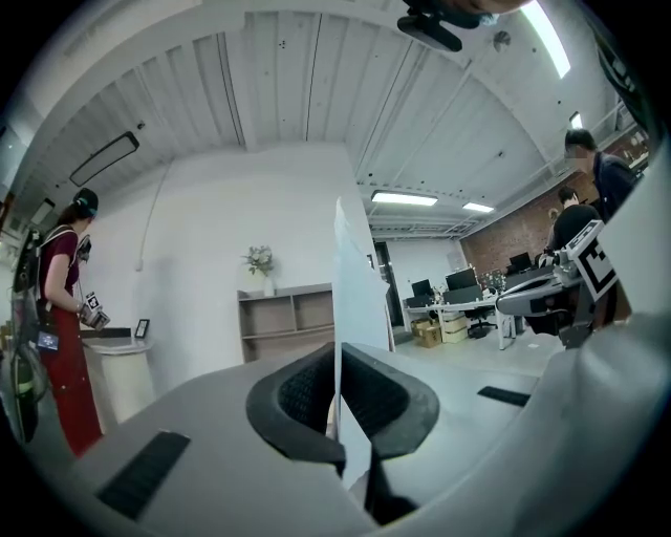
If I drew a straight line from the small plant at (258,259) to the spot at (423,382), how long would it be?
around 0.96 m

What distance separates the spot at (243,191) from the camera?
around 1.16 m

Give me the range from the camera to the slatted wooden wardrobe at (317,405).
slatted wooden wardrobe not visible

